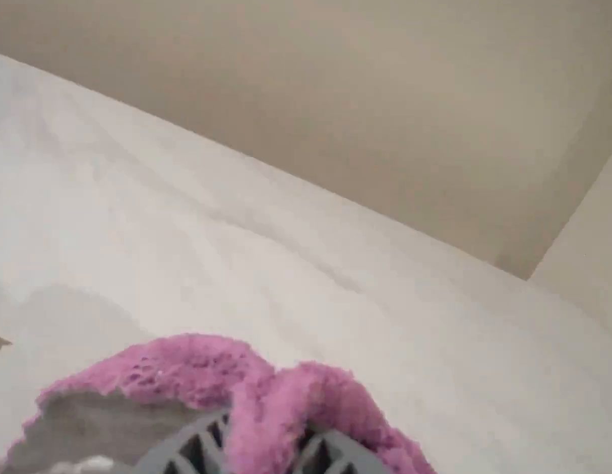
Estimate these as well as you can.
> How far away from the viewer does the spot at pixel (95,111) sit?
[1] 27.0 inches [2] 49.7 inches
1
> What's the extra depth of the spot at pixel (531,159) beyond the spot at pixel (223,471)?
[1] 55.2 inches [2] 112.6 inches [3] 78.8 inches [4] 38.7 inches
4
> Please report the distance between the lens and the spot at pixel (138,254).
[1] 15.1 inches [2] 21.8 inches
1
> Please report the distance between the lens and the spot at pixel (394,245).
[1] 127.6 inches [2] 61.0 inches [3] 266.9 inches [4] 29.2 inches
4
> Please tell me the depth of the spot at pixel (253,146) as seen from the camera.
[1] 24.6 inches [2] 39.5 inches
2
> Distance from the spot at pixel (253,146) to the spot at pixel (138,254)?
[1] 7.0 inches [2] 13.3 inches [3] 25.6 inches
3
